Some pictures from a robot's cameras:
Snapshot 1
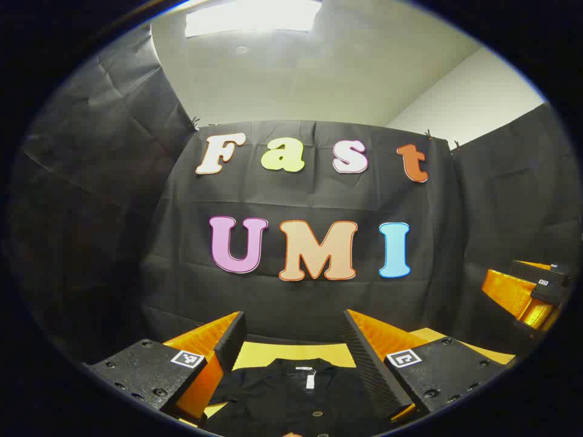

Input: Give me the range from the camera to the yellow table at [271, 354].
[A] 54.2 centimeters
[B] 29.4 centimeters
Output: [A]
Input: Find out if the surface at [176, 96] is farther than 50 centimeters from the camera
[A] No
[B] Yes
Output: [B]
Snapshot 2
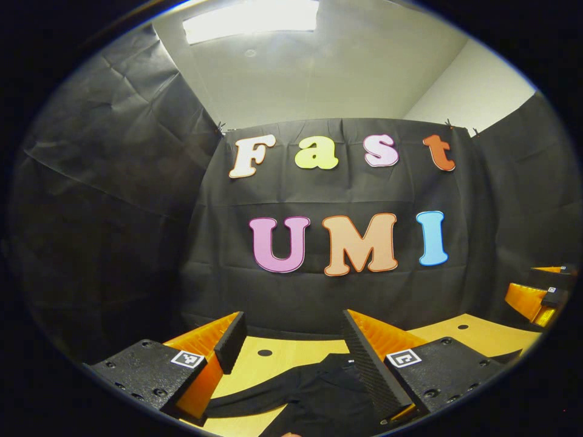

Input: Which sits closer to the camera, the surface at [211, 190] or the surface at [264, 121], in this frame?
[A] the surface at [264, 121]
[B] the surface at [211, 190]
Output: [B]
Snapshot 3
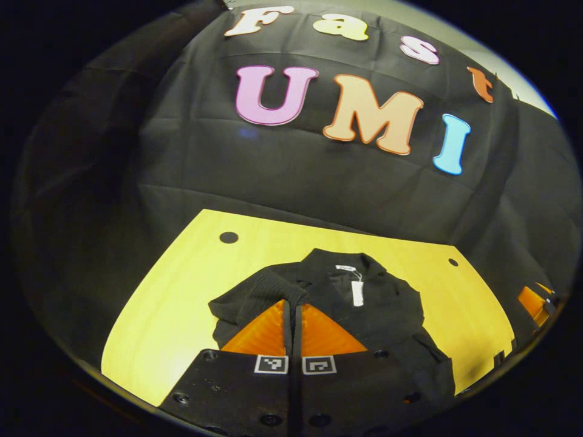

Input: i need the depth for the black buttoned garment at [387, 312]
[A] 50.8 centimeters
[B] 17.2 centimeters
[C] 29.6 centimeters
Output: [C]
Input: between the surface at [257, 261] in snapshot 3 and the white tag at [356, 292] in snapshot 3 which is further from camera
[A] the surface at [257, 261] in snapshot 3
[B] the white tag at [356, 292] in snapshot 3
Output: [A]
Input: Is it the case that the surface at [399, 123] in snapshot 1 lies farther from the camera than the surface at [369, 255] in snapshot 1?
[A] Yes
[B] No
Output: [A]
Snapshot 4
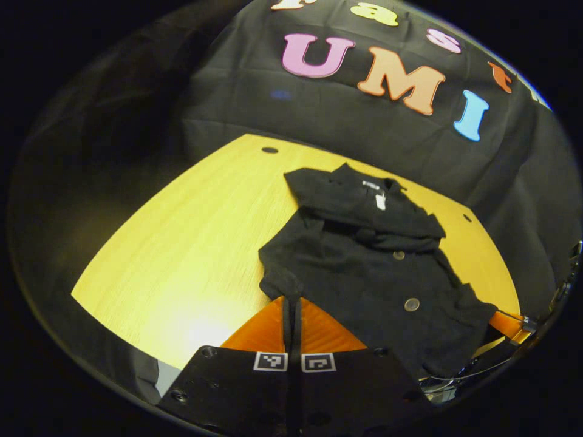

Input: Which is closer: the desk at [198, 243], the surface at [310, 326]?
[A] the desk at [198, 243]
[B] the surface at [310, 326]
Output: [B]
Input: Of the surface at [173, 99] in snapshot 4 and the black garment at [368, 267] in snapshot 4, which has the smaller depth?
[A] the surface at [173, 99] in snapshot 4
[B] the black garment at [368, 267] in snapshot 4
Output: [B]
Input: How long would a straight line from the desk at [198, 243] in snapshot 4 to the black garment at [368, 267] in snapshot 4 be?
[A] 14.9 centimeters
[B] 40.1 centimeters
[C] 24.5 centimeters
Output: [C]
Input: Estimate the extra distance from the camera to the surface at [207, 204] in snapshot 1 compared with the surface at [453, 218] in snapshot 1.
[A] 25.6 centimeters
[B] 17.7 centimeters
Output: [A]
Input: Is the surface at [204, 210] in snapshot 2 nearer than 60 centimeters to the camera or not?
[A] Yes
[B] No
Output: [B]
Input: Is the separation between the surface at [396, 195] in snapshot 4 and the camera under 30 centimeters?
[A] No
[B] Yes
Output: [A]
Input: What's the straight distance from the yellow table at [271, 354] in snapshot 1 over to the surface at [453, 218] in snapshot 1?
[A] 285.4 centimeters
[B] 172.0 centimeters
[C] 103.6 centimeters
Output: [C]
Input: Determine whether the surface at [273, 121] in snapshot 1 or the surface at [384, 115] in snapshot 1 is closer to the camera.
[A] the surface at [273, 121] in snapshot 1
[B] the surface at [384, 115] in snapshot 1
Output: [A]
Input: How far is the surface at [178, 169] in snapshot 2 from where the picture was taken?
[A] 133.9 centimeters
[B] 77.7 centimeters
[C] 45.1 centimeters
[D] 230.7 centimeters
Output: [B]
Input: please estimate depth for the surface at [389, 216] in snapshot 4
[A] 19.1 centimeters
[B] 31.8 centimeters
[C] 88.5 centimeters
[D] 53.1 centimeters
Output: [B]
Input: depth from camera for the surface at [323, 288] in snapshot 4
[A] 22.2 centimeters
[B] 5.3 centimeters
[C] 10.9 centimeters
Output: [A]
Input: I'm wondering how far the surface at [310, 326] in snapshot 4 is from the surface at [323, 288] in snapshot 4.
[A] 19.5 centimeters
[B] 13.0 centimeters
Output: [B]
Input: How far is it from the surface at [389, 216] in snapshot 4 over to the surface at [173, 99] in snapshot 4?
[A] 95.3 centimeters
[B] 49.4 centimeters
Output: [A]
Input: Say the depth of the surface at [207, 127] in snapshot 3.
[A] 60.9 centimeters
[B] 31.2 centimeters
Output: [A]
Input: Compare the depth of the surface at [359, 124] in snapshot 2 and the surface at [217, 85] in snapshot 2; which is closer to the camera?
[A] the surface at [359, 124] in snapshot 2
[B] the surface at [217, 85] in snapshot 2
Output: [A]
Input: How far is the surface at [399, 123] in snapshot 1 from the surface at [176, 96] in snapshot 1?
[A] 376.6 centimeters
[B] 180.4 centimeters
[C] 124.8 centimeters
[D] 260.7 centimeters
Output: [D]
